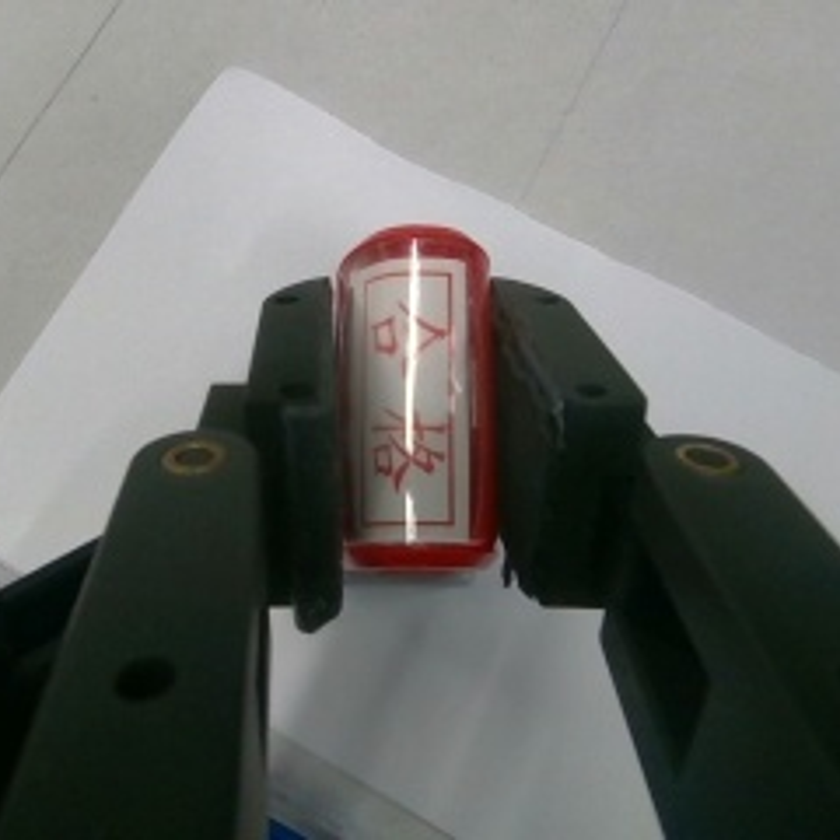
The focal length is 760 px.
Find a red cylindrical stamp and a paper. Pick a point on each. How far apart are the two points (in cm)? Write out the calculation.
Red cylindrical stamp: at (414, 397), depth ≈ 10.3 cm
Paper: at (736, 400), depth ≈ 13.7 cm
Gap across the image ≈ 6.1 cm
Depth gap = 13.7 - 10.3 = 3.4 cm
Total distance = √(gap across the image² + depth gap²) = √(6.1² + 3.4²) = 7.0 cm
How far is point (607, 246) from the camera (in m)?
0.143
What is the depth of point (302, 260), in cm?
14.1
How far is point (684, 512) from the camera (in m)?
0.071
